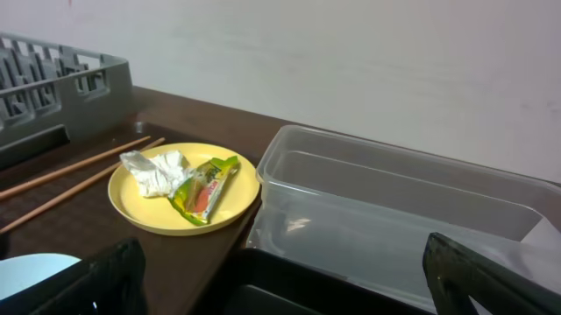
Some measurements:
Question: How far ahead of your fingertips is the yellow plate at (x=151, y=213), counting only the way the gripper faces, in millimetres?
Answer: 200

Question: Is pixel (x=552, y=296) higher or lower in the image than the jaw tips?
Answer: lower

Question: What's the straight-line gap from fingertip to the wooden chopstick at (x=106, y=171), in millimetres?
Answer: 374

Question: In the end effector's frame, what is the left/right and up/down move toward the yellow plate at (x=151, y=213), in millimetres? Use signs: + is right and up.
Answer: [-149, -127]

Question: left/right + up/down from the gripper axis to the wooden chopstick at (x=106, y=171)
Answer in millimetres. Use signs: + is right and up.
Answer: [-236, -109]

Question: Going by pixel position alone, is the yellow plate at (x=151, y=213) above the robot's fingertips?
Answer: yes

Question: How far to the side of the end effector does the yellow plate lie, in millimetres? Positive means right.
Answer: -149

